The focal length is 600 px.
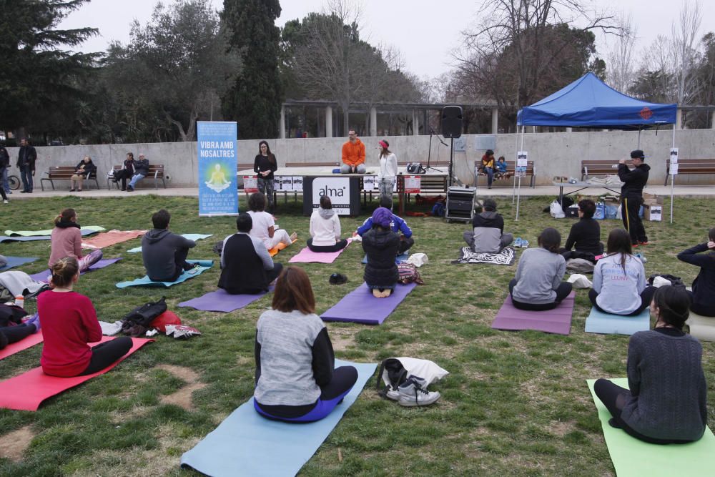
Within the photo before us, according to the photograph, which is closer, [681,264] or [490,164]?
[681,264]

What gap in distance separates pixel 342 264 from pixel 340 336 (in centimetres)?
319

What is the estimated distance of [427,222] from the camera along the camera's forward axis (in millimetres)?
12461

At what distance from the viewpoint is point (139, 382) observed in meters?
4.88

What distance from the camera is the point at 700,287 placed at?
563cm

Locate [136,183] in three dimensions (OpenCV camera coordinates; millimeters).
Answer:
(-7019, -1746, 18891)

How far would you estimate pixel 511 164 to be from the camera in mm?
18078

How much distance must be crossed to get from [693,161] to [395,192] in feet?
33.0

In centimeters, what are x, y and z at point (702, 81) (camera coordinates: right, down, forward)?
(2216, -1010, 3825)

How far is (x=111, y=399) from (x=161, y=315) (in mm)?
1657

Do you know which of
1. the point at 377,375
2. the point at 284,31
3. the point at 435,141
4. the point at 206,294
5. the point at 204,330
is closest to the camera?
the point at 377,375

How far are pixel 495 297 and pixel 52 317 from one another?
191 inches

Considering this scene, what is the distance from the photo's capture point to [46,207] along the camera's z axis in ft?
50.4

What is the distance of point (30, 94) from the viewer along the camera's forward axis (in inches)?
949

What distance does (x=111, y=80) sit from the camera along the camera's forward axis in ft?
82.9

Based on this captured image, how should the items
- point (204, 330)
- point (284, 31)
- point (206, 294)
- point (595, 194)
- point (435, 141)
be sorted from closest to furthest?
1. point (204, 330)
2. point (206, 294)
3. point (595, 194)
4. point (435, 141)
5. point (284, 31)

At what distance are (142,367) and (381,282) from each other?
313 cm

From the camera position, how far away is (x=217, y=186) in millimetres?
13375

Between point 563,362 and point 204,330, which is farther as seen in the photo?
point 204,330

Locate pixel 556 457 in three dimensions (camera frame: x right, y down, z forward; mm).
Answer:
(1232, 1353, 3684)

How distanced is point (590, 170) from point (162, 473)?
54.0 feet

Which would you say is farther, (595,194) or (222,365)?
(595,194)

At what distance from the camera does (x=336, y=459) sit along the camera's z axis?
12.1ft
